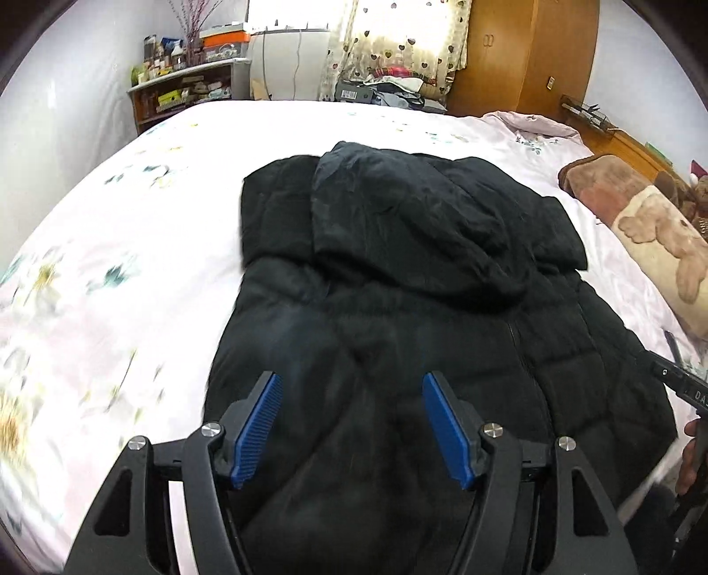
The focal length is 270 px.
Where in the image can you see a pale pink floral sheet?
(110, 265)

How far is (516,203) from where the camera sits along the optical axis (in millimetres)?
300

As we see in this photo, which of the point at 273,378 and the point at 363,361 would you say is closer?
the point at 273,378

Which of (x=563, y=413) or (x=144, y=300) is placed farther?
(x=144, y=300)

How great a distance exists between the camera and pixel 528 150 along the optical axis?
0.81 m

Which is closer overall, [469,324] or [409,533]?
[409,533]

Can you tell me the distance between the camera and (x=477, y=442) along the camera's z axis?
0.07 metres

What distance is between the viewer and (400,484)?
0.12m

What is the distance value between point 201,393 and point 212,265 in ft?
0.45

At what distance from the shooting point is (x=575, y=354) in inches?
7.86

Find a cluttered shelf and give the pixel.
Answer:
(186, 89)

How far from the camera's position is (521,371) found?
0.18 metres

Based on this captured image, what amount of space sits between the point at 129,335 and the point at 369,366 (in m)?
0.21

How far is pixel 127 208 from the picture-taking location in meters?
0.28

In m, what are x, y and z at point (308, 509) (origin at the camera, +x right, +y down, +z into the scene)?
(-0.020, 0.100, 0.103)

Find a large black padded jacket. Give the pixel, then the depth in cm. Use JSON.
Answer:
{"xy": [421, 284], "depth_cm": 22.4}

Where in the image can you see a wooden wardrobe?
[530,52]

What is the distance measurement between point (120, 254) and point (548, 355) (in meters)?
0.47

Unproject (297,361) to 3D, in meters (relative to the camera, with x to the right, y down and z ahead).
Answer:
(-0.031, 0.035, 0.160)

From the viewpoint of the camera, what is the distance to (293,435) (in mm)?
131

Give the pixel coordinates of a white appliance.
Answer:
(289,61)

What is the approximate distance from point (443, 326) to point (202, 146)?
22.63 inches
